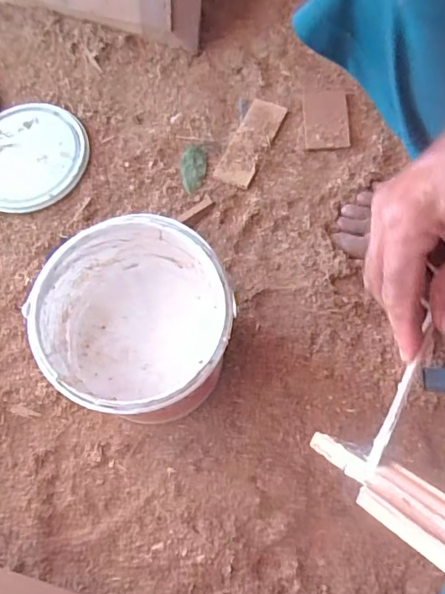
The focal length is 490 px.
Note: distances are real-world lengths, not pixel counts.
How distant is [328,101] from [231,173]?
169mm

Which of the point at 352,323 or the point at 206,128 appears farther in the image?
the point at 206,128

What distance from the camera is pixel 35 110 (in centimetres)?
69.2

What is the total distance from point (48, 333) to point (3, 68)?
0.478 m

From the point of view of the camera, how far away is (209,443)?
57.3 centimetres

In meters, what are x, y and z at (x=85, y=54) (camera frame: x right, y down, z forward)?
(-0.203, -0.358, 0.718)

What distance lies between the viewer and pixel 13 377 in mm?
591

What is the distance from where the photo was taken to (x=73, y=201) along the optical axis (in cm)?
65.8

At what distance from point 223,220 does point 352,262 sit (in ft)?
0.574

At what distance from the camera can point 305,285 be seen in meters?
0.629

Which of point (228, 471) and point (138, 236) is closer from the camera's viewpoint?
point (138, 236)

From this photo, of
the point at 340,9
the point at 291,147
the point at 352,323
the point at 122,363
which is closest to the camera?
the point at 340,9

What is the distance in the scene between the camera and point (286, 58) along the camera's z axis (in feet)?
2.335

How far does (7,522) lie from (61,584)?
90mm

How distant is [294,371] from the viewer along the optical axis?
1.953 ft

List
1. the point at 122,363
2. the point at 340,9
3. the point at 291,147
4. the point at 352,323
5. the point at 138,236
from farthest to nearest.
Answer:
1. the point at 291,147
2. the point at 352,323
3. the point at 122,363
4. the point at 138,236
5. the point at 340,9

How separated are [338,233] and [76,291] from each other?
0.339m

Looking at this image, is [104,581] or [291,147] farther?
[291,147]

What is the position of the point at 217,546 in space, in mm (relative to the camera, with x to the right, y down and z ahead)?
(-6, 270, 534)

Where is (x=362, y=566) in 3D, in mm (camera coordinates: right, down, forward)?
(153, 295, 546)

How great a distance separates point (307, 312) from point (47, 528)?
0.392 meters

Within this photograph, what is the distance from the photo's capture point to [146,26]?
68.7 cm

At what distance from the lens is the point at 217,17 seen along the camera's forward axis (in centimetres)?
73.4
